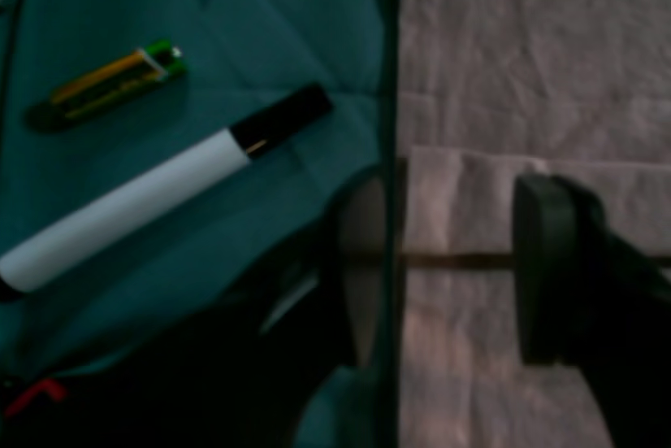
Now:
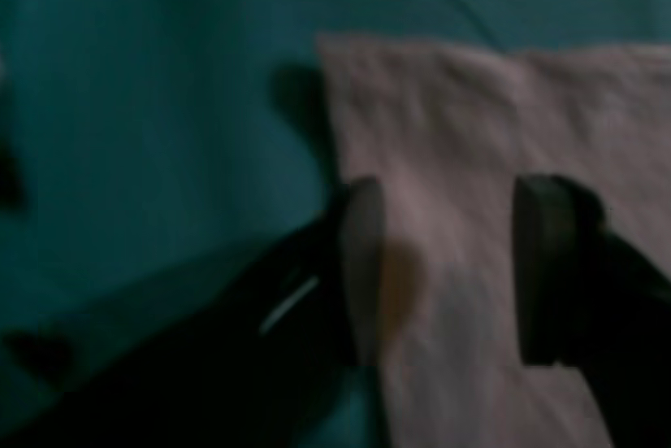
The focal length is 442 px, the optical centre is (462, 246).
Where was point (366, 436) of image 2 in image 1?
[377, 66]
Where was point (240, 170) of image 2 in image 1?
out of view
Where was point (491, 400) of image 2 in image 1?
[464, 61]
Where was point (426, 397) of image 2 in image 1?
[421, 50]
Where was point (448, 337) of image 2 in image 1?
[441, 15]
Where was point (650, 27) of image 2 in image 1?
out of view
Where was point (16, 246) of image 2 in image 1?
out of view
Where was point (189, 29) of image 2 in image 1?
out of view
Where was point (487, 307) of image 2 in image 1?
[470, 2]
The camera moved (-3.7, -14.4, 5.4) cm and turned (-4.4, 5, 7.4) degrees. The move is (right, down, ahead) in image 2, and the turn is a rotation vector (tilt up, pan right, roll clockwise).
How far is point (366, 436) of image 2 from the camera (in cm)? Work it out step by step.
Same point in image 1: (377, 66)
Lens distortion: small
Corrected for the turn = (377, 66) rotated by (4.4, -5, -7.4) degrees = (306, 36)
Shift in y = 36 - 436 = -400 px
Pixels from centre = 36 - 246 = -210 px
Depth = (focal length × move down - pixels from centre × move ahead) / shift = (442 × (-14.4) - (-210) × 5.4) / (-400) = (-6364.8 - (-1134)) / (-400) = -5230.8 / (-400) = 13.1 cm
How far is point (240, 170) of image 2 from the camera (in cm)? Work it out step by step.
Same point in image 1: out of view, so can't triangulate
Depth by eye ≈ 12.8 cm
